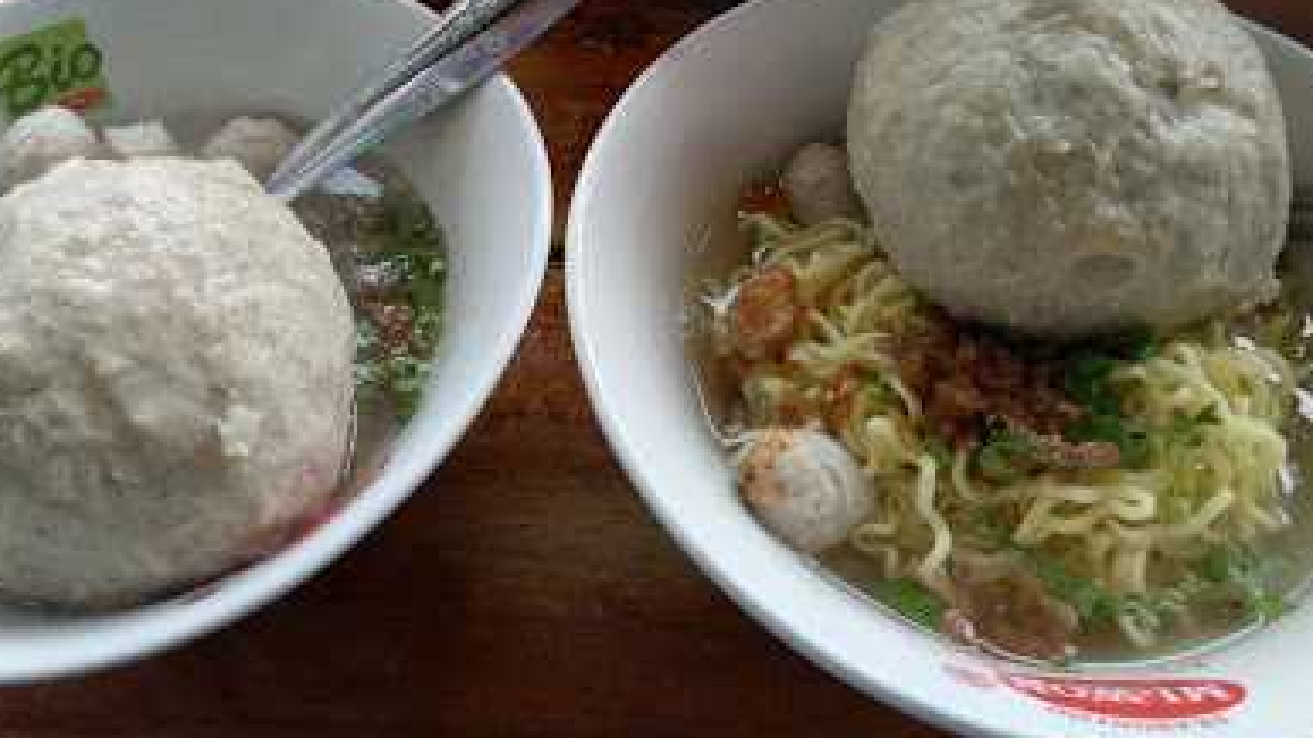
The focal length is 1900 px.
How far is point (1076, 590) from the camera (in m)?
0.390
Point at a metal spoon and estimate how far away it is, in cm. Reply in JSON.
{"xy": [488, 18], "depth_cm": 43.9}
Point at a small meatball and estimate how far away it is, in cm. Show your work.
Pixel: (804, 488)
Opposite edges: (750, 447), (862, 522)
Size in pixels = sqrt((862 - 750)^2 + (522 - 447)^2) = 135 px
True size: about 2.7 cm
Distance = focal length * true size / size in pixels = 1900 * 2.7 / 135 = 38.0 cm
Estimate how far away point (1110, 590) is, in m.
0.390
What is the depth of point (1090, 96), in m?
0.389
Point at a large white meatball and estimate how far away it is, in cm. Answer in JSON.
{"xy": [124, 382], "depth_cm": 35.2}
